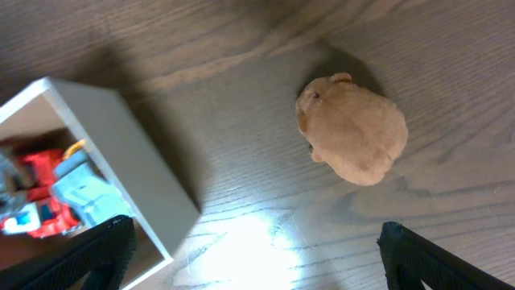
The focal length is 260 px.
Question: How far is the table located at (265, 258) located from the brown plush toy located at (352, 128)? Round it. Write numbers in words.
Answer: nineteen centimetres

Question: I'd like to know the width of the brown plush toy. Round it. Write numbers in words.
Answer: eight centimetres

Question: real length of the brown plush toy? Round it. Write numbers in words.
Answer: eleven centimetres

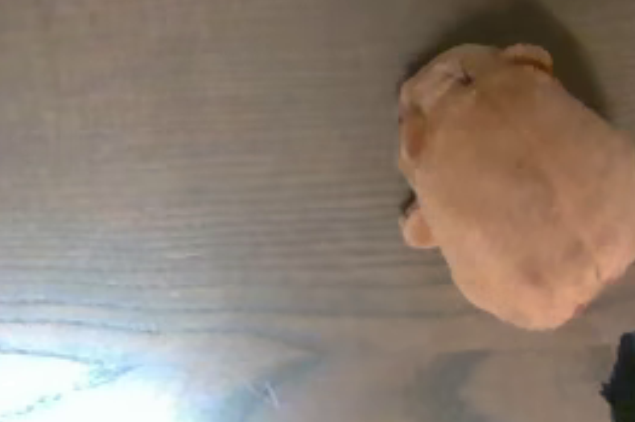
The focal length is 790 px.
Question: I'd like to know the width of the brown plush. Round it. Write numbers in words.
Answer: eight centimetres

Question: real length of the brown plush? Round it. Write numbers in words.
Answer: eleven centimetres

